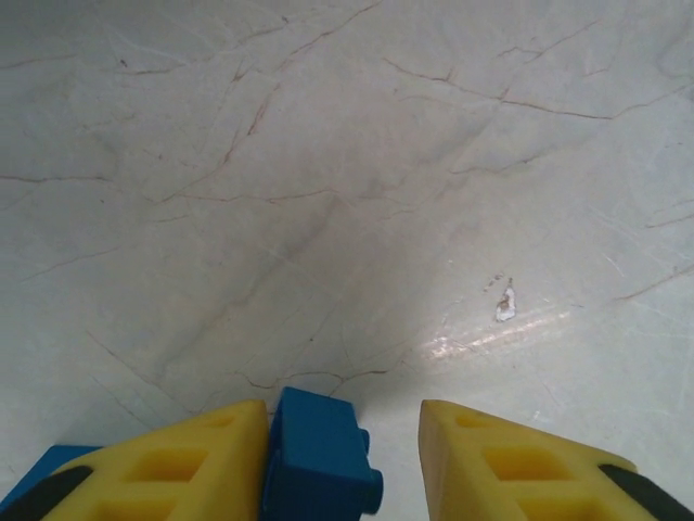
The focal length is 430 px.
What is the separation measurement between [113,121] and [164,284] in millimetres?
39

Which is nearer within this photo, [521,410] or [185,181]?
[185,181]

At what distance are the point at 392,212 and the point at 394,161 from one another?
0.041ft

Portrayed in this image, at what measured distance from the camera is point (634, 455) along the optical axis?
0.13m

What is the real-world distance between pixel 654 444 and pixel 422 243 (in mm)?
99

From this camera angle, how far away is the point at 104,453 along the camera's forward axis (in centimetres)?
6.7

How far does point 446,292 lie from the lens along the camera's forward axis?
113mm

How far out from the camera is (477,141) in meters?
0.11

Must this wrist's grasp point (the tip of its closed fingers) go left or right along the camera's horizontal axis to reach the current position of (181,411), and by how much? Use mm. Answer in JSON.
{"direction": "left", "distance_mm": 42}

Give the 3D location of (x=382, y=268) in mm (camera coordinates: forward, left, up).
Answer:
(109, -11, -2)

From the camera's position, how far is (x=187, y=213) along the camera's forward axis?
0.333ft

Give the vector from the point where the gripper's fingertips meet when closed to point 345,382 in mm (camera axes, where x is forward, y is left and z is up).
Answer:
(21, 0, 3)

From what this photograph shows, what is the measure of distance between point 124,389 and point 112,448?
0.04 m

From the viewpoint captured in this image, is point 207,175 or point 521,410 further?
point 521,410

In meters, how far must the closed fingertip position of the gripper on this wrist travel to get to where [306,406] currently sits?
0.01

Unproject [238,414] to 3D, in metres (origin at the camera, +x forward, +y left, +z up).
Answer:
(0.081, 0.020, -0.029)

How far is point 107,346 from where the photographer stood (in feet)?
0.34

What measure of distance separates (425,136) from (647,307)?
82mm

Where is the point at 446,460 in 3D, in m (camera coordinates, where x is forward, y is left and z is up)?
(0.072, -0.018, -0.034)

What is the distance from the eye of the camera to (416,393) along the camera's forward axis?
117 millimetres

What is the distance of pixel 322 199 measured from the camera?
0.343 ft

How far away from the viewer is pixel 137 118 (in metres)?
0.10

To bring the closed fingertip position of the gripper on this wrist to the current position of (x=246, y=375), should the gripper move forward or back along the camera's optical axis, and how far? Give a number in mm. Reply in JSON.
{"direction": "forward", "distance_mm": 18}
